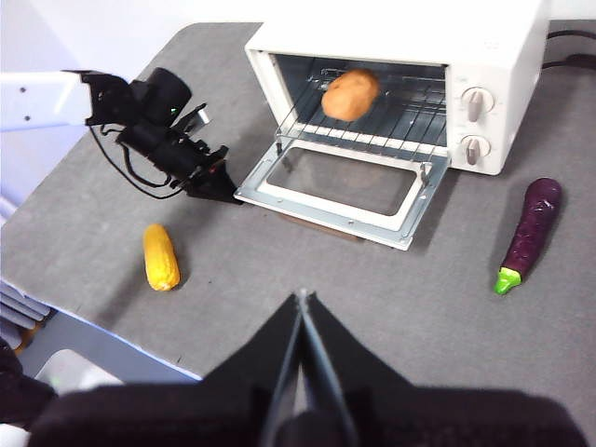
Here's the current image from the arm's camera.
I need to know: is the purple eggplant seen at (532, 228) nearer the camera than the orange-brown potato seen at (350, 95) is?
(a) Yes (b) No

(a)

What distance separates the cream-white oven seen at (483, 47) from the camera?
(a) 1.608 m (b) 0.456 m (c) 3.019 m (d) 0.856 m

(b)

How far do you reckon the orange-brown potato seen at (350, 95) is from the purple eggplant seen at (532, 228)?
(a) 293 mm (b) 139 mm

(a)

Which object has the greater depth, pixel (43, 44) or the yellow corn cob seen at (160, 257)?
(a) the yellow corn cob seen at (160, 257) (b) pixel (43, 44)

(b)

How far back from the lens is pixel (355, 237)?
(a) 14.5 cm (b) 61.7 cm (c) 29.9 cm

(b)

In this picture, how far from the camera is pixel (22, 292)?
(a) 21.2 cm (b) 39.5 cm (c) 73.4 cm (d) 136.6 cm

(c)

